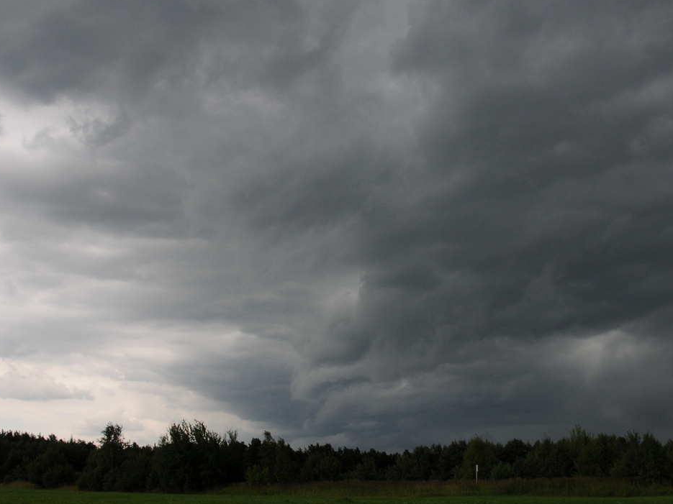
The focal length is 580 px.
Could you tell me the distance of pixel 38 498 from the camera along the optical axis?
37389 millimetres

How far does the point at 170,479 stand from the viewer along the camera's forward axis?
82.1m

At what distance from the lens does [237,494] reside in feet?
225

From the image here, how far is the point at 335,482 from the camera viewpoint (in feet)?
223

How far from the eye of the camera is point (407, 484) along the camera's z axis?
199 ft

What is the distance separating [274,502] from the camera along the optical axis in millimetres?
37430
